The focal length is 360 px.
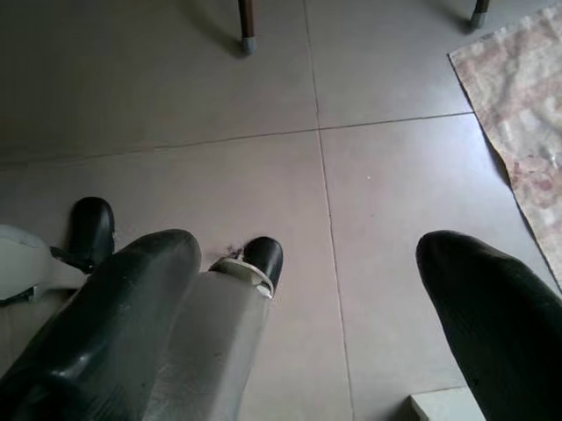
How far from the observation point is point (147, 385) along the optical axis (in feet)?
0.234

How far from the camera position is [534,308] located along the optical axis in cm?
6.1

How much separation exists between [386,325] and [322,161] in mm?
317

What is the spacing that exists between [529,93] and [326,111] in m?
0.381

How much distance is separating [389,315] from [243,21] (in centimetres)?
57.3

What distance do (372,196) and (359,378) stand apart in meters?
0.327

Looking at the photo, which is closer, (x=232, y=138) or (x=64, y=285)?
(x=64, y=285)

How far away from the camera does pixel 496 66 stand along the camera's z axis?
654 mm

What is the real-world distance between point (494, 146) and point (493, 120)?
0.156 feet

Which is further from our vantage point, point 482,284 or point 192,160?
point 192,160

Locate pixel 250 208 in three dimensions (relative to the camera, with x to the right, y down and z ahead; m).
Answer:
(-0.053, 0.008, 0.638)

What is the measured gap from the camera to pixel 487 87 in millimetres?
652

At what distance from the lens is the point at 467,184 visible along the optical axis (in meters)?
0.643

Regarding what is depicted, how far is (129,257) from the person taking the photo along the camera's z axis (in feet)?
0.244

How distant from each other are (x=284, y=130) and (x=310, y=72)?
0.116 metres

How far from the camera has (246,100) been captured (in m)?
0.644

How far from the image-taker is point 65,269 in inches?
19.93

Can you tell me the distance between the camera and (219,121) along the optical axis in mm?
644

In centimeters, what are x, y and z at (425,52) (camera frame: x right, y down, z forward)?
(26.8, -28.0, 65.1)

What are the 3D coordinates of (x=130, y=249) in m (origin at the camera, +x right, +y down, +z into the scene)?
(-0.033, 0.010, 0.079)

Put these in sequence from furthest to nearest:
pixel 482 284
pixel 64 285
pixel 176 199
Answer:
pixel 176 199, pixel 64 285, pixel 482 284

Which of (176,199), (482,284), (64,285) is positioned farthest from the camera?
(176,199)

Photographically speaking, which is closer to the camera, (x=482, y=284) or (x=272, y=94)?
(x=482, y=284)
